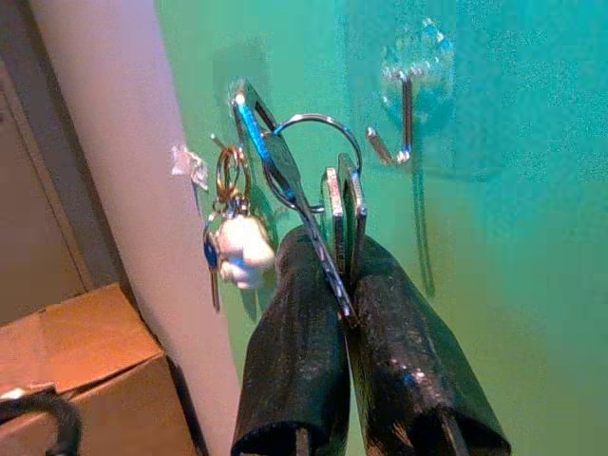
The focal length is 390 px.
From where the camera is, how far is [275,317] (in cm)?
6.7

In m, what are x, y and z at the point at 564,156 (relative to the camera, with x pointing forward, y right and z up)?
(0.088, 0.062, 0.016)

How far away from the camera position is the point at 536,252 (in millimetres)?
99

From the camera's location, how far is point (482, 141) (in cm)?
10.3

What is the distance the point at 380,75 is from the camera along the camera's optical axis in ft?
0.40

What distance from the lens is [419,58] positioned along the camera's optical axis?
4.30 inches

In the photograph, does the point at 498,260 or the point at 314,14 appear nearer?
the point at 498,260

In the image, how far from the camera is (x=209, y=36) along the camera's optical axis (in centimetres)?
19.9

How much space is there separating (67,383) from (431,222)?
0.72 meters

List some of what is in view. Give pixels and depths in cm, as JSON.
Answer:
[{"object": "empty hook", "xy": [405, 119], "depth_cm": 12.0}]

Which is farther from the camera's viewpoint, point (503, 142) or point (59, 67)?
point (59, 67)

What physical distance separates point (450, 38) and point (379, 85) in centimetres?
2.7

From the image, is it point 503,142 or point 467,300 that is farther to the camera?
point 467,300

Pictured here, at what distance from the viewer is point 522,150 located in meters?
0.10

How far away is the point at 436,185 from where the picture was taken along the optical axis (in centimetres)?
11.8

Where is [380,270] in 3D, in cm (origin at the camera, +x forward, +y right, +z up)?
(7.7, 1.6, -0.9)

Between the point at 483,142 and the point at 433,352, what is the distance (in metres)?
0.07

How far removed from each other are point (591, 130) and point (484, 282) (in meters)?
0.05
